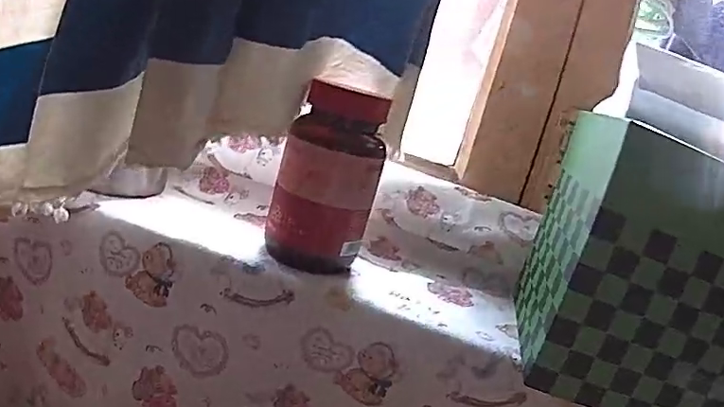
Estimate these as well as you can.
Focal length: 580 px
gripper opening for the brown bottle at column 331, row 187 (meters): 0.054
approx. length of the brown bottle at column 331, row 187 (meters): 0.102
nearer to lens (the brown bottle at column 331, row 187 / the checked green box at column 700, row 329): checked green box
